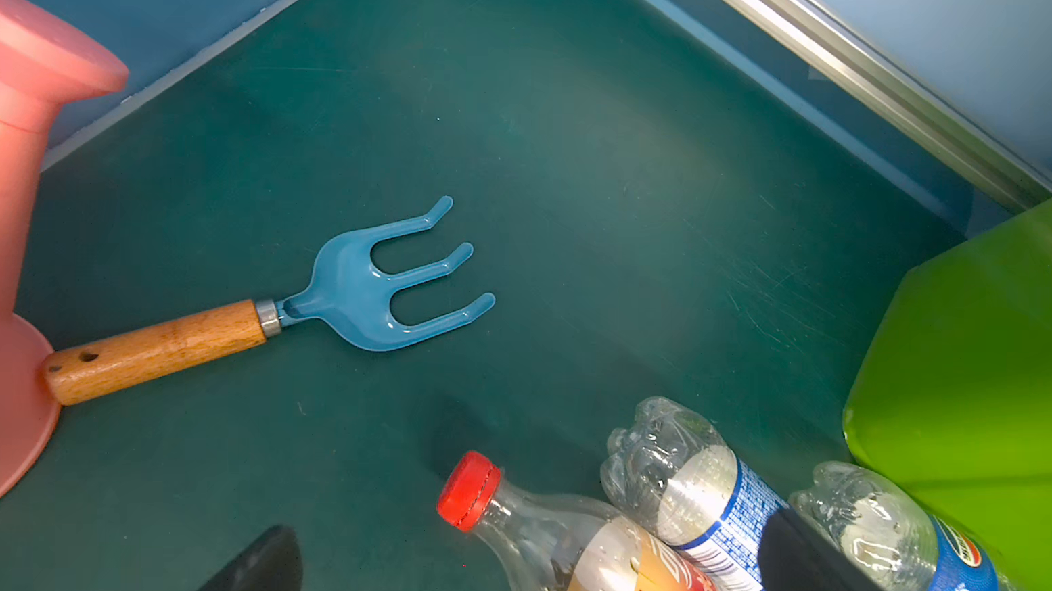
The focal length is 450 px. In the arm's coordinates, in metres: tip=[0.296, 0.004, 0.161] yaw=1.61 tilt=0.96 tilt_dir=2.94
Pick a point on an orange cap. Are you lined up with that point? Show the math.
Orange cap: pixel (474, 479)
Where the gripper would land if lowered straight down: (418, 529)
Error right in the image ≈ 0.016 m
Error up in the image ≈ 0.018 m
Image right, in the arm's axes = (cos(yaw), sin(yaw)) = (cos(1.61), sin(1.61)) = (-0.039, 0.999)
Image up, in the arm's axes = (-sin(yaw), cos(yaw)) = (-0.999, -0.039)
Move = error right × image right + error up × image up = 0.016 × (-0.039, 0.999) + 0.018 × (-0.999, -0.039) = (-0.019, 0.015) m
New position = tip + move = (0.296, 0.004) + (-0.019, 0.015) = (0.277, 0.019) m
Length of the move = √((-0.019)² + 0.015²) = 0.024 m
Lined up (within 0.02 m)? 0.024 ≥ 0.02, so no
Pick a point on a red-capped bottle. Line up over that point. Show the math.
Red-capped bottle: pixel (601, 585)
Where the gripper would land if lowered straight down: (418, 529)
Error right in the image ≈ 0.067 m
Error up in the image ≈ -0.020 m
Image right, in the arm's axes = (cos(yaw), sin(yaw)) = (cos(1.61), sin(1.61)) = (-0.039, 0.999)
Image up, in the arm's axes = (-sin(yaw), cos(yaw)) = (-0.999, -0.039)
Move = error right × image right + error up × image up = 0.067 × (-0.039, 0.999) + (-0.020) × (-0.999, -0.039) = (0.017, 0.068) m
New position = tip + move = (0.296, 0.004) + (0.017, 0.068) = (0.313, 0.072) m
Length of the move = √(0.017² + 0.068²) = 0.070 m
Lined up to begin with (within 0.02 m)? 0.070 ≥ 0.02, so no
